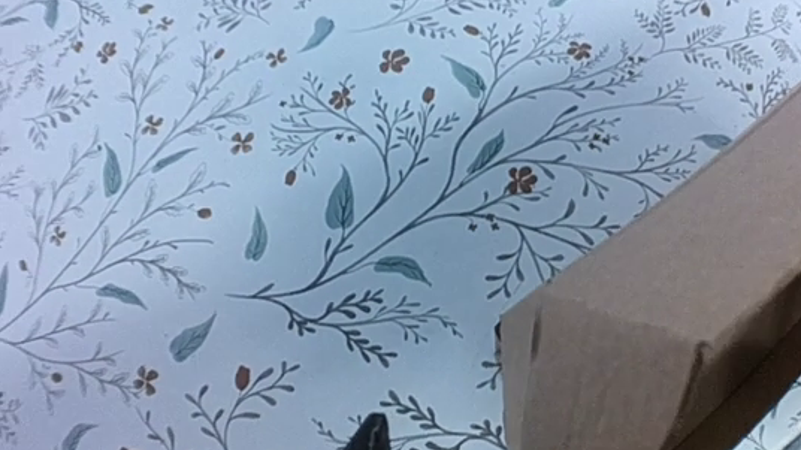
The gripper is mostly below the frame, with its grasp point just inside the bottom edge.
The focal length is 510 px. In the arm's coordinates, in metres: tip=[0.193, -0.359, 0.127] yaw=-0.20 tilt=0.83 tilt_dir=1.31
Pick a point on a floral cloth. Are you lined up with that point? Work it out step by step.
Floral cloth: at (336, 81)
Spot straight below the gripper: (453, 405)
Offset right in the image ≈ -0.067 m
Offset up in the image ≈ 0.162 m
Image right, in the arm's axes = (cos(yaw), sin(yaw)) = (cos(-0.20), sin(-0.20)) = (0.980, -0.199)
Image up, in the arm's axes = (-sin(yaw), cos(yaw)) = (0.199, 0.980)
Move = offset right × image right + offset up × image up = -0.067 × (0.980, -0.199) + 0.162 × (0.199, 0.980) = (-0.033, 0.172) m
Goal = tip + move = (0.193, -0.359) + (-0.033, 0.172) = (0.160, -0.187) m
Length of the move = √((-0.033)² + 0.172²) = 0.175 m
Lined up (within 0.02 m)? 0.175 ≥ 0.02, so no
